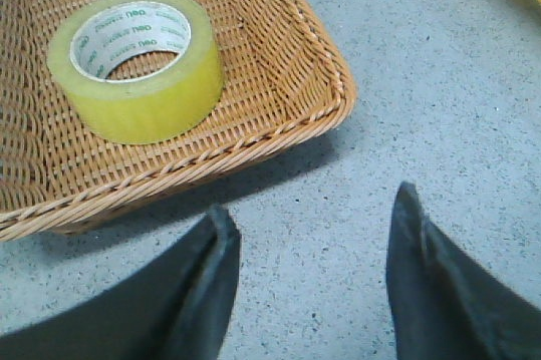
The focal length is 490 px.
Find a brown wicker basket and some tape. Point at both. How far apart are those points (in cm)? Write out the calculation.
Brown wicker basket: pixel (67, 180), depth: about 33.8 cm
Tape: pixel (151, 108), depth: about 32.3 cm
Gap across the image: about 7.8 cm
Depth gap = 33.8 - 32.3 = 1.5 cm
Total distance = sqrt(gap across the image^2 + depth gap^2) = sqrt(7.8^2 + 1.5^2) = 7.9 cm
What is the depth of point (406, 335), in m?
0.106
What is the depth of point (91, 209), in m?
0.266
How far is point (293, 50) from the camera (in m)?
0.363
